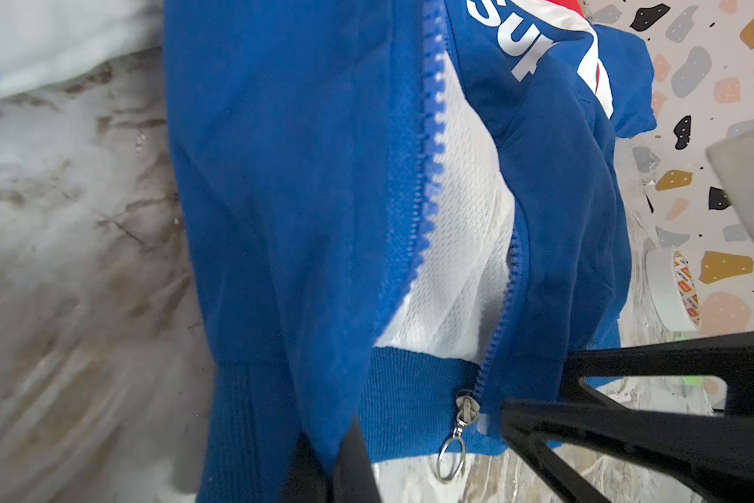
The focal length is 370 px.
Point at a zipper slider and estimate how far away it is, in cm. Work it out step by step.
Pixel: (466, 402)
Opposite edges: (444, 483), (471, 393)
Span in pixels = sqrt((471 - 444)^2 + (483 - 393)^2) = 94 px
Physical span: about 4.2 cm
Distance = focal length * physical span / span in pixels = 370 * 4.2 / 94 = 16.5 cm
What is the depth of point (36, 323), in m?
0.100
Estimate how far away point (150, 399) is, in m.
0.111
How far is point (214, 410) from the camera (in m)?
0.113
